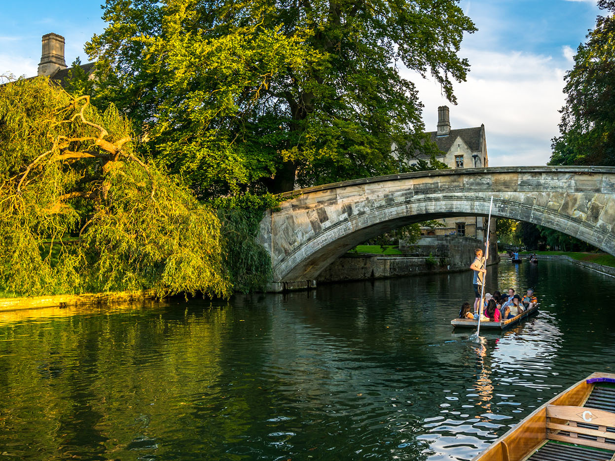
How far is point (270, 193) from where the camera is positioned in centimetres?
2047

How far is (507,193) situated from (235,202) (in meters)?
8.44

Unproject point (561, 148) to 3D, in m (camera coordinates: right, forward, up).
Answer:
(21.36, 49.59, 6.89)

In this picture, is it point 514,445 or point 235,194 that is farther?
point 235,194

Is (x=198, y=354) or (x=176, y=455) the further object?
(x=198, y=354)

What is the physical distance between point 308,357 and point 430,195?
29.1 ft

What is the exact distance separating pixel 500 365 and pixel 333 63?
43.5ft

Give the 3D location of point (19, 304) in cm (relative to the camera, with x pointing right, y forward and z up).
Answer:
(-730, 1576, -186)

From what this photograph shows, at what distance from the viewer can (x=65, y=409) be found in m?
7.12

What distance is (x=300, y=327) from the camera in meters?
13.5

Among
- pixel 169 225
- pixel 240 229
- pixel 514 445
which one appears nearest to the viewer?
pixel 514 445

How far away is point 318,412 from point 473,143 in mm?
50969

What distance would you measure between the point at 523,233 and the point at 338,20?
5068 cm

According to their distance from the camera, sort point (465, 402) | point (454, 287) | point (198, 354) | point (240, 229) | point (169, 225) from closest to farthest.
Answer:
point (465, 402)
point (198, 354)
point (169, 225)
point (240, 229)
point (454, 287)

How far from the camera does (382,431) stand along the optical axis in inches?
248

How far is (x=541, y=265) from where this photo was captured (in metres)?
42.7

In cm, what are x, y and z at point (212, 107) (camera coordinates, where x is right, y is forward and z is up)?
(-276, 1766, 363)

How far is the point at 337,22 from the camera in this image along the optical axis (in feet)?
63.8

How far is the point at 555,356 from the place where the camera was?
394 inches

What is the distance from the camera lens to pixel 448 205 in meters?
17.4

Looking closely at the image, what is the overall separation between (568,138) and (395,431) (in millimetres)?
34202

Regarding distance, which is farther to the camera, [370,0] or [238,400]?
[370,0]

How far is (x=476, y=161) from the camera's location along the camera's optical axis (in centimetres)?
5390
